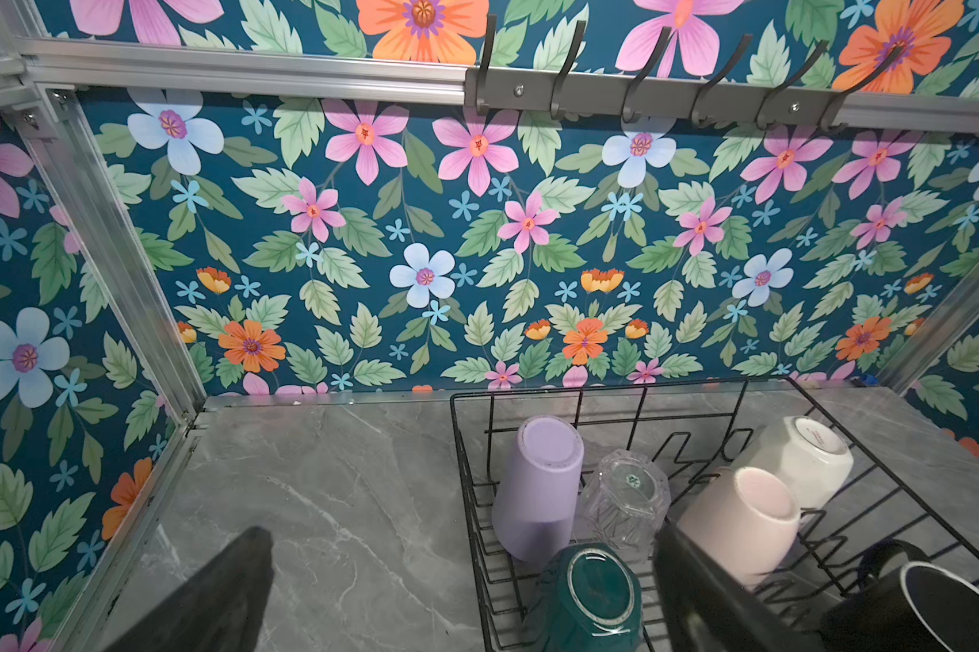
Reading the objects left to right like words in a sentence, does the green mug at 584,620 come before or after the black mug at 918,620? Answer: before
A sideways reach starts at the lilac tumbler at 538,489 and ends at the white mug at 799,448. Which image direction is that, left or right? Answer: right
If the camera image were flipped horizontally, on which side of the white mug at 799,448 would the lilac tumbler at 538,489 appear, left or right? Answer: right
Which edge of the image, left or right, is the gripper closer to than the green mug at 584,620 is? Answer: left
